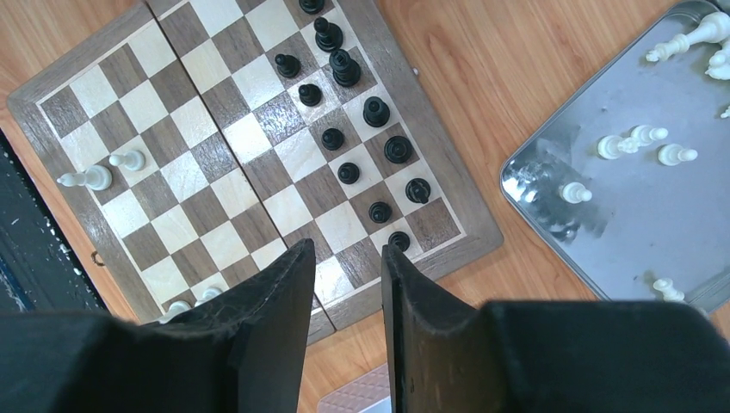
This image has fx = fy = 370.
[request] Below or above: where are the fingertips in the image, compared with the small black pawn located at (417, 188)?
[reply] Below.
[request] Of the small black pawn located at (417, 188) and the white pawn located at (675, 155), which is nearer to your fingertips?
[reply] The small black pawn.
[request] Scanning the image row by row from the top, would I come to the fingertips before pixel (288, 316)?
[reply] Yes.
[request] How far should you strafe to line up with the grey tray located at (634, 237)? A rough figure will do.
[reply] Right 21 centimetres.
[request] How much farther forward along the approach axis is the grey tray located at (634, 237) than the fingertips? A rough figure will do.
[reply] 8 centimetres.
